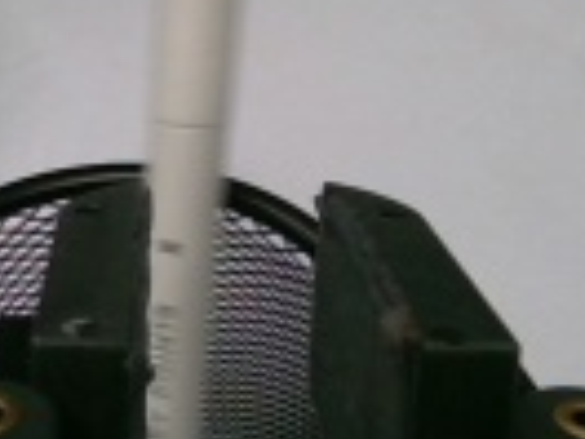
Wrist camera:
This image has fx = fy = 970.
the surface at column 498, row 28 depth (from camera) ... 13.5 inches
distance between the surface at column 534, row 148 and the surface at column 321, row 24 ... 3.4 inches
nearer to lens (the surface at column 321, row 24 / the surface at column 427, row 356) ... the surface at column 427, row 356
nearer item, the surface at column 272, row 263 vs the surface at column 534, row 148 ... the surface at column 272, row 263
